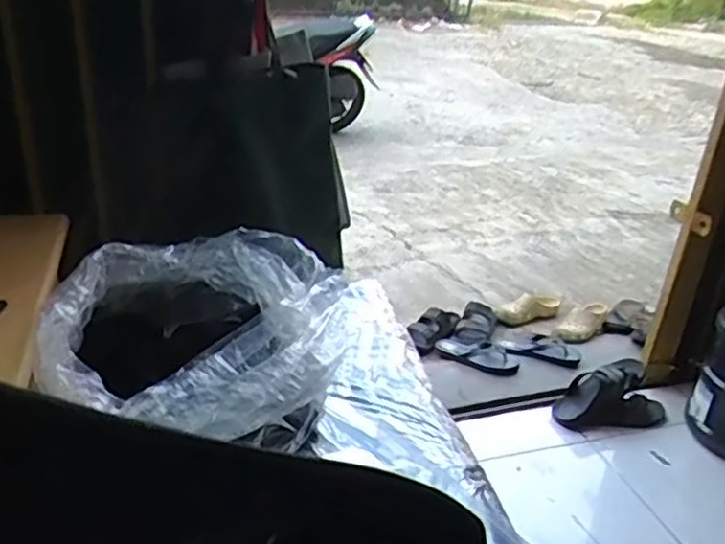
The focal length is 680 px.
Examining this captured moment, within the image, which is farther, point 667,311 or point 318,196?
point 667,311

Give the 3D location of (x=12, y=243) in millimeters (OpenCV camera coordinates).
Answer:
(-446, -36, 874)

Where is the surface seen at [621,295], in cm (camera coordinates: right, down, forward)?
(99.9, 9.1, 264.7)

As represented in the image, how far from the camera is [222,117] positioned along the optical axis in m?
1.149

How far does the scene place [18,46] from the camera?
3.595ft

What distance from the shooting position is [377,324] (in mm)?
1115

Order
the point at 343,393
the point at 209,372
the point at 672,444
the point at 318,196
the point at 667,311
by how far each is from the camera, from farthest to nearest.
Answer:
the point at 667,311, the point at 672,444, the point at 318,196, the point at 343,393, the point at 209,372

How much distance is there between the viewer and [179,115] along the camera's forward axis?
1161mm

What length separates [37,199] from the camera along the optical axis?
120.1cm

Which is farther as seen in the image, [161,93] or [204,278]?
[161,93]

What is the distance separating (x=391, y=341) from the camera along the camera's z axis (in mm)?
1063

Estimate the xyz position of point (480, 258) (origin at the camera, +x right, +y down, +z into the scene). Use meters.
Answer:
(0.508, -0.060, 2.953)

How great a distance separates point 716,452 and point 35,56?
174.9 cm

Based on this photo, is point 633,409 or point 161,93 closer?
point 161,93

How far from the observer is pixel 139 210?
124.6cm

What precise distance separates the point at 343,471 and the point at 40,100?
3.584 ft

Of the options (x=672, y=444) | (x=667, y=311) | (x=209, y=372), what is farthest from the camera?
(x=667, y=311)

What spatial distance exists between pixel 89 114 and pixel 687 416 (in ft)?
5.324

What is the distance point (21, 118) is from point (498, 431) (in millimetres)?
1364

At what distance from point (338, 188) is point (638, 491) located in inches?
40.14

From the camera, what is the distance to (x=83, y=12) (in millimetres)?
1095

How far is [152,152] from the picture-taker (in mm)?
1202

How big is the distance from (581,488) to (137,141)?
1414 mm
